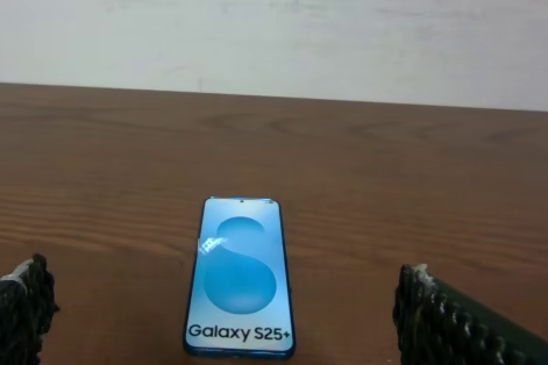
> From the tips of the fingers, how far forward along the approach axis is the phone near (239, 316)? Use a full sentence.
Projected onto the approach axis, the distance from the fingertips to the phone near (239, 316) comes to 116 mm.
